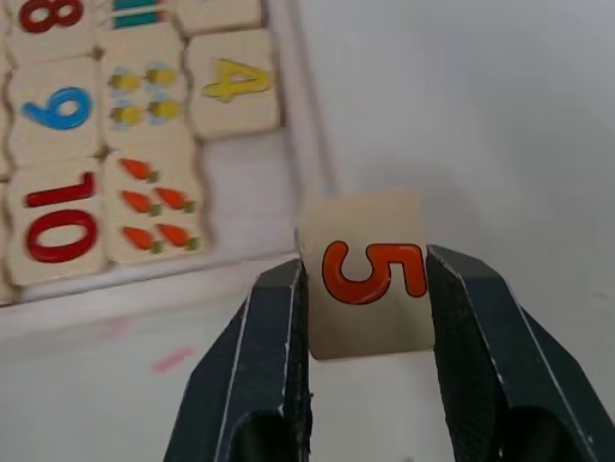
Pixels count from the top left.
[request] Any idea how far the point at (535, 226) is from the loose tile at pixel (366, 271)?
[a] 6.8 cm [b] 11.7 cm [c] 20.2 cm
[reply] a
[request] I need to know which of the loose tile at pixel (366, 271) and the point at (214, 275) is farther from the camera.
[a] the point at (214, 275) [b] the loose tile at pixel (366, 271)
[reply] a
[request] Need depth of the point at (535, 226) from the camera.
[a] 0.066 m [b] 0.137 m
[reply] b
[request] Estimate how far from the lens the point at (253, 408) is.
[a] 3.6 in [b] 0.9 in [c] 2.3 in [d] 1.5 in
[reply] c
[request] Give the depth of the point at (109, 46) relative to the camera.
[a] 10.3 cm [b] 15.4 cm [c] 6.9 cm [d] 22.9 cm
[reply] b
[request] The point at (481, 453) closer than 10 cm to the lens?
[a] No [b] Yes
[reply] b
